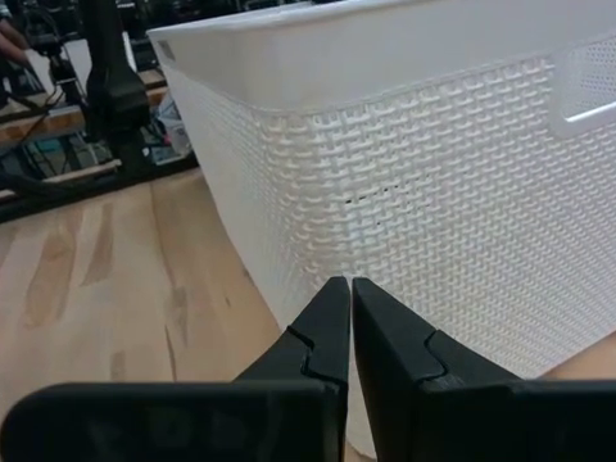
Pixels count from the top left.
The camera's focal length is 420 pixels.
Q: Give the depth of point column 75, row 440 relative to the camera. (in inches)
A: 1.4 inches
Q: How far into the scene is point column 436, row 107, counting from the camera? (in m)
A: 0.121 meters
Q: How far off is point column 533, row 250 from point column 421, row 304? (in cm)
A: 5.6 centimeters
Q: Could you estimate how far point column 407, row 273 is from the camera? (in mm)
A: 147 millimeters
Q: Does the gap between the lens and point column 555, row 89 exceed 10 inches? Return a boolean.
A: false
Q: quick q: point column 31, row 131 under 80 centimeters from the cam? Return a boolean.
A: false
